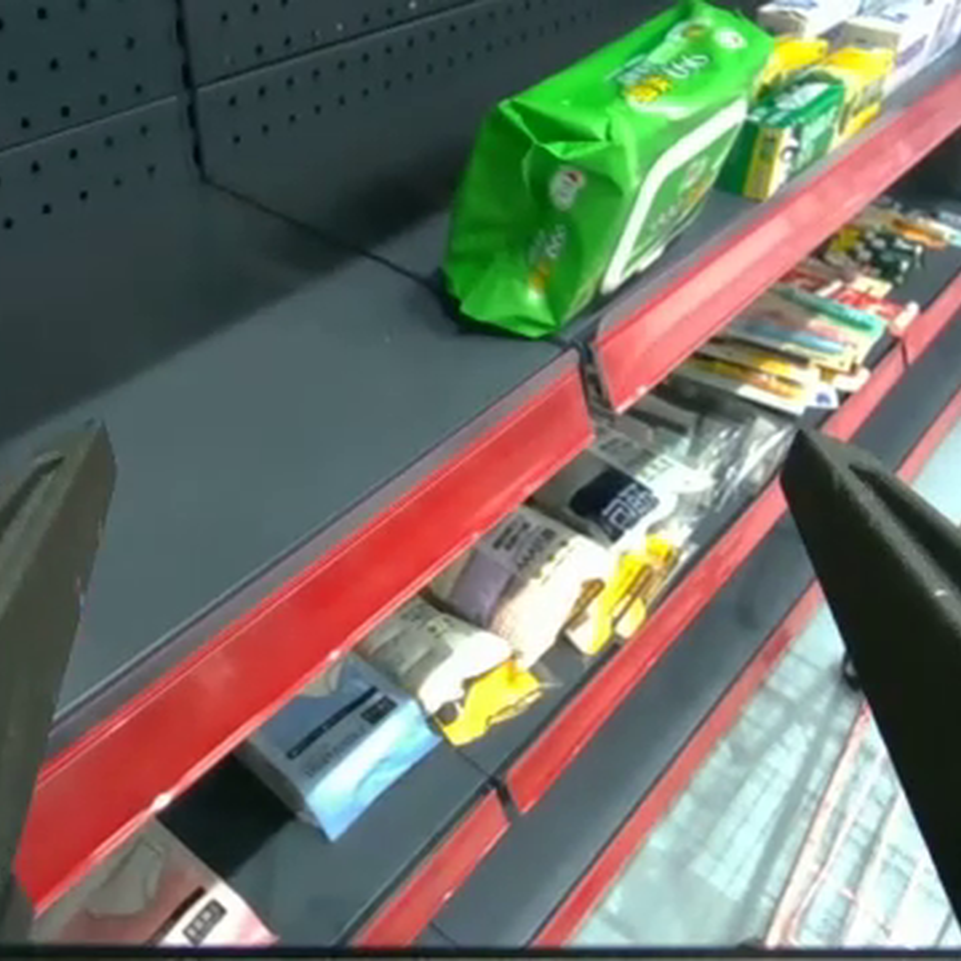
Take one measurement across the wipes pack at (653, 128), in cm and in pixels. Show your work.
Real size ≈ 20.9 cm
Endpoints: (446, 274), (769, 47)
Apparent size = sqrt((769 - 446)^2 + (274 - 47)^2) = 395 px
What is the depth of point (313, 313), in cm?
46.0
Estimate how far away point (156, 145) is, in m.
0.56
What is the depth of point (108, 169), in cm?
54.2
